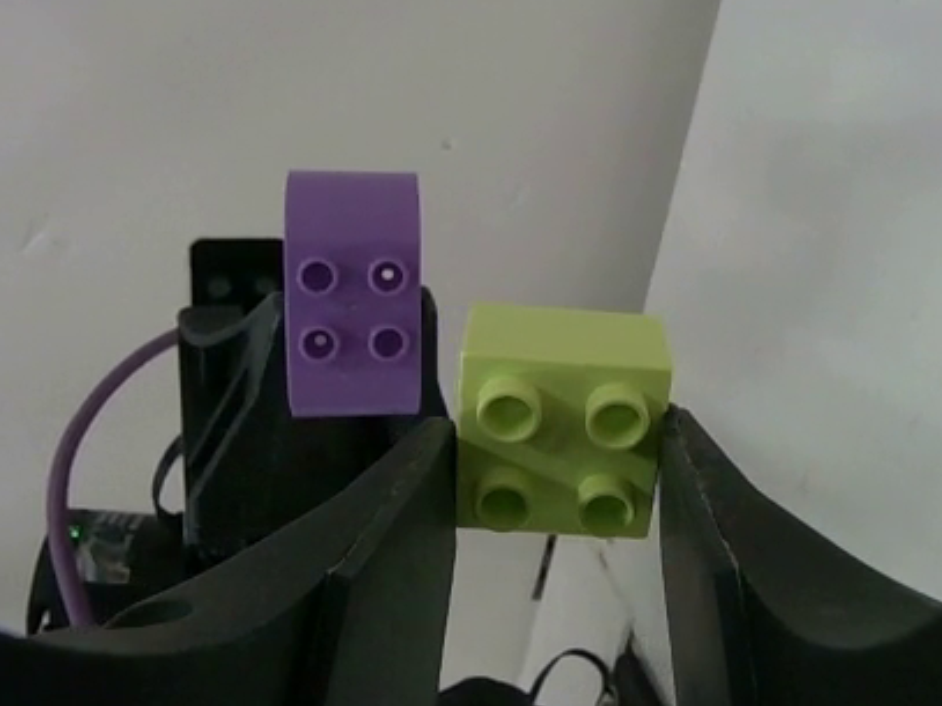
Which of the yellow-green brick located at (565, 387) or the small purple brick located at (352, 225) would a right-to-left scan of the image pass over second? Answer: The small purple brick.
Would a student be correct in claiming the camera is closer to the small purple brick located at (352, 225) than to the yellow-green brick located at (565, 387)? Answer: No.
If a person looks straight into the lens, is the small purple brick located at (352, 225) on their right side relative to the yellow-green brick located at (565, 387)? Answer: Yes.
Would a camera move just long enough to touch the yellow-green brick located at (565, 387) be too short to touch the small purple brick located at (352, 225)? Answer: Yes.
